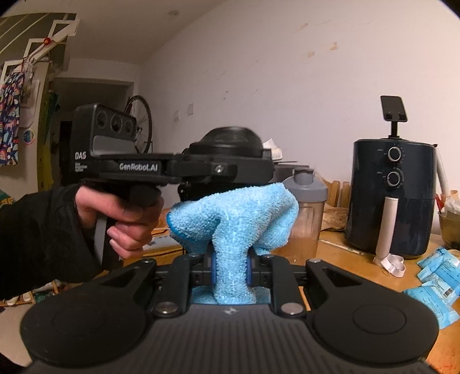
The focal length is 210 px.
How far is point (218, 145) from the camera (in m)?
0.164
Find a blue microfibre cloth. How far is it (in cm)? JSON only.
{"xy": [240, 218], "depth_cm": 10.4}
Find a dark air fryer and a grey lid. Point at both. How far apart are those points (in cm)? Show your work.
Dark air fryer: at (392, 167), depth ≈ 37.7 cm
Grey lid: at (307, 188), depth ≈ 33.0 cm
Difference across the image ≈ 24.8 cm
Depth difference = 37.7 - 33.0 = 4.7 cm
Straight-line distance = √(difference across the image² + depth difference²) = √(24.8² + 4.7²) = 25.2 cm
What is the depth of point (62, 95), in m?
2.221
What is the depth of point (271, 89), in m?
1.085
